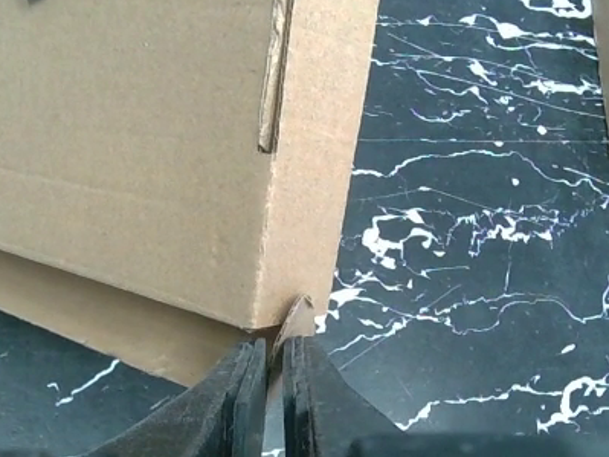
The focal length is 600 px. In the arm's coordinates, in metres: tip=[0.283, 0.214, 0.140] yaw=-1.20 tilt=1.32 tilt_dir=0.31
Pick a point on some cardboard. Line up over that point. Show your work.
Cardboard: pixel (112, 158)
Going straight down, the gripper lands at: (272, 350)
Gap right in the picture ≈ -0.045 m
Gap up in the picture ≈ 0.052 m
Picture right, in the arm's axes = (cos(yaw), sin(yaw)) = (cos(-1.20), sin(-1.20)) = (0.362, -0.932)
Picture up, in the arm's axes = (-sin(yaw), cos(yaw)) = (0.932, 0.362)
Move = gap right × picture right + gap up × picture up = -0.045 × (0.362, -0.932) + 0.052 × (0.932, 0.362) = (0.032, 0.061) m
New position = tip + move = (0.283, 0.214) + (0.032, 0.061) = (0.315, 0.275) m
Distance to move = √(0.032² + 0.061²) = 0.069 m
Lined up already (within 0.02 m)? 0.069 ≥ 0.02, so no
